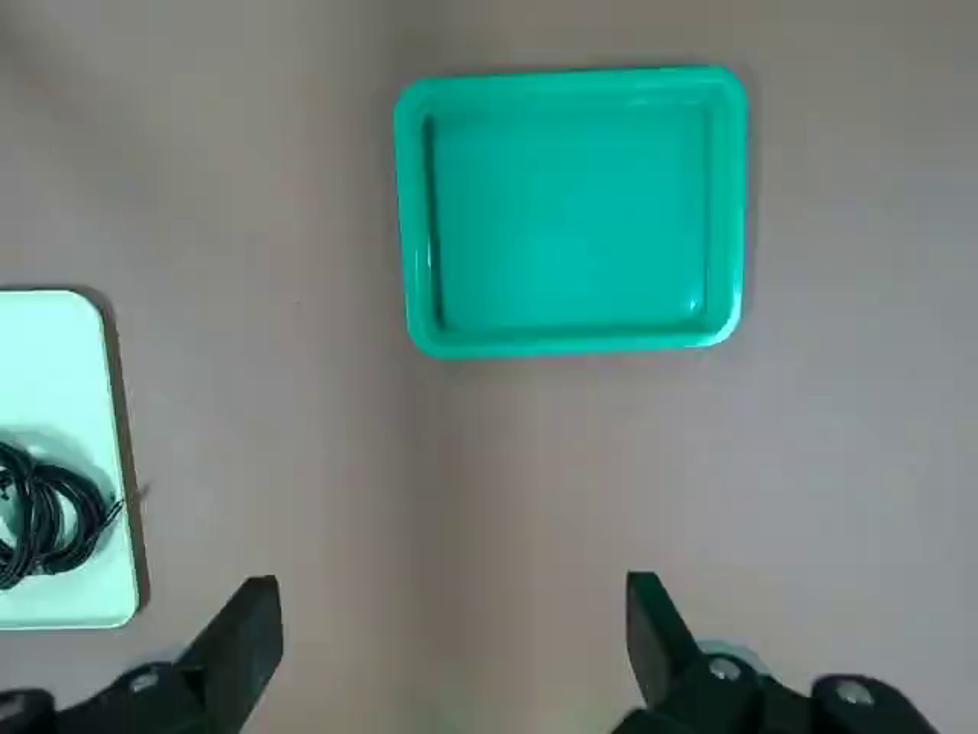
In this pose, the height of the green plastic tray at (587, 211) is 27 millimeters.
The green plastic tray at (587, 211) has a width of 333 millimeters.
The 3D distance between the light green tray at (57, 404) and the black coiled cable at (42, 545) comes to 147 millimeters.
